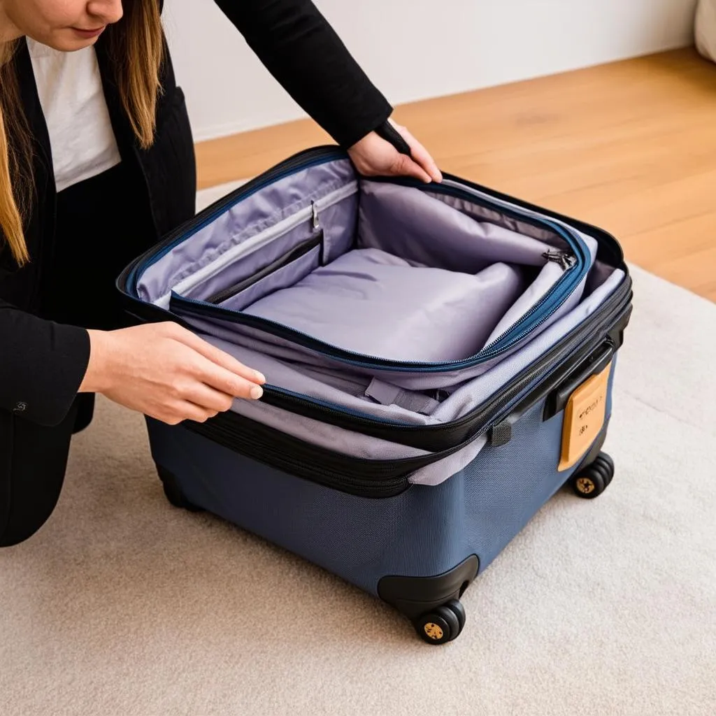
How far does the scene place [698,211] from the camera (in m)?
2.17

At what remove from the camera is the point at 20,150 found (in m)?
1.16

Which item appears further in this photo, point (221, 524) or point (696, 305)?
point (696, 305)

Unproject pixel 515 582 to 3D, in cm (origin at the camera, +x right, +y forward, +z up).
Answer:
(20, 127, -28)

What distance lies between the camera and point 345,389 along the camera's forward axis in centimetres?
113

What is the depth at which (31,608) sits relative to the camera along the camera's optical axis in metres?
1.27

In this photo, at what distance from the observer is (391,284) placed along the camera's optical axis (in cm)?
130

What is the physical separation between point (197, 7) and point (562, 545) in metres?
1.64

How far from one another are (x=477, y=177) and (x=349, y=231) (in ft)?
3.10

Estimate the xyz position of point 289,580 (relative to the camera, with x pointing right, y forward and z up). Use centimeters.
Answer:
(-9, 129, -28)

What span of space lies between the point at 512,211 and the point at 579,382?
0.90ft

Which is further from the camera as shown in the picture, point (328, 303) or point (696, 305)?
point (696, 305)

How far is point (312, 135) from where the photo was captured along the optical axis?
261 cm

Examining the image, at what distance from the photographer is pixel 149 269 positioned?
1.22m

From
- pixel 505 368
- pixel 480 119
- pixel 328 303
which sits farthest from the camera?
pixel 480 119

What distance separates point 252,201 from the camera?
1.35m

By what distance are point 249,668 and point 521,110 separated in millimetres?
1982

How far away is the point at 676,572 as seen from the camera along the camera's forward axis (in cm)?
128

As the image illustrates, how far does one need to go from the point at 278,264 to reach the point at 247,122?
1.35 meters

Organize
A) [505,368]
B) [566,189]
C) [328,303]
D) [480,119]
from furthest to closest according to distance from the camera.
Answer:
[480,119] > [566,189] > [328,303] > [505,368]

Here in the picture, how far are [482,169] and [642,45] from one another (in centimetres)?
108

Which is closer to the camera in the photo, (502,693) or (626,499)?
(502,693)

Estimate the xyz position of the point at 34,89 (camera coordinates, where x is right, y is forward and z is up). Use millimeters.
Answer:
(-372, 1165, 308)
